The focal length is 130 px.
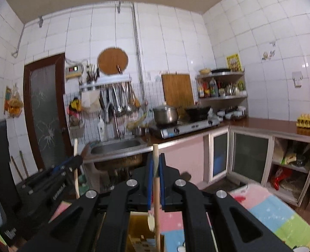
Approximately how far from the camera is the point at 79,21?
44.14 inches

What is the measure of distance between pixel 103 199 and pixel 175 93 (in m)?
1.683

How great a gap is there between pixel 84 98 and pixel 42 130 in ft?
2.429

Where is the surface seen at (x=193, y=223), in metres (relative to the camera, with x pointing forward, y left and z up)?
(0.046, -0.017, -0.044)

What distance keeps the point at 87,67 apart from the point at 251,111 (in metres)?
2.183

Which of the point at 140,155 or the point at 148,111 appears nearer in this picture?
the point at 140,155

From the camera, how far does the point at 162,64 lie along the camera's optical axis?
1.594 meters

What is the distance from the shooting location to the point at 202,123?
1.273 metres

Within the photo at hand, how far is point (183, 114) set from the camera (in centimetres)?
152.6

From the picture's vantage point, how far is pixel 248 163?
3.736ft

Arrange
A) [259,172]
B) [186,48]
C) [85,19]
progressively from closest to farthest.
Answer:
[259,172] < [85,19] < [186,48]

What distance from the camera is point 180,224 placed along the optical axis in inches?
10.80

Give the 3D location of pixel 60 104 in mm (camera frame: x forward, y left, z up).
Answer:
(1221, 1073, 241)

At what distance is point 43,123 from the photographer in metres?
1.172

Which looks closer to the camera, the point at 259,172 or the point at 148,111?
the point at 259,172

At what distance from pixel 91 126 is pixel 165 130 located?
0.834 meters

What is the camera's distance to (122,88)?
140.6 cm
